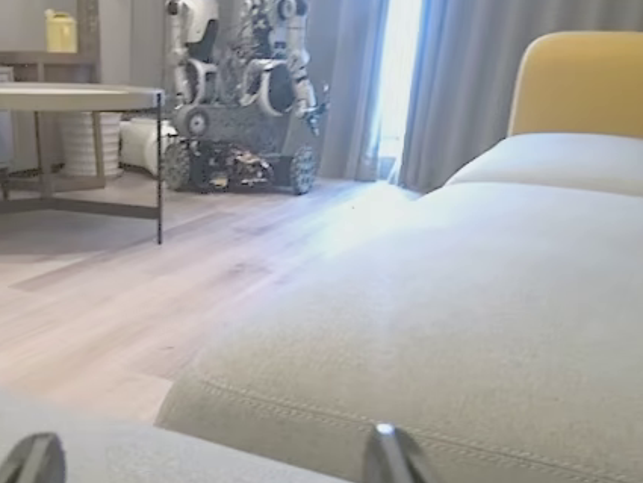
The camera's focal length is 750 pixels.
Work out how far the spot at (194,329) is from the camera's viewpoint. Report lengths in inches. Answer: about 65.2 inches
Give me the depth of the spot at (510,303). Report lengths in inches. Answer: about 29.0 inches
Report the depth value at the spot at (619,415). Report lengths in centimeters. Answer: about 53.8 centimeters
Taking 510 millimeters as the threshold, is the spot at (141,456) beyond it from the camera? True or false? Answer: false
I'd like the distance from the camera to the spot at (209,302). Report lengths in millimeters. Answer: about 1870 millimeters
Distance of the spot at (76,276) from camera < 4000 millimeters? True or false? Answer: true
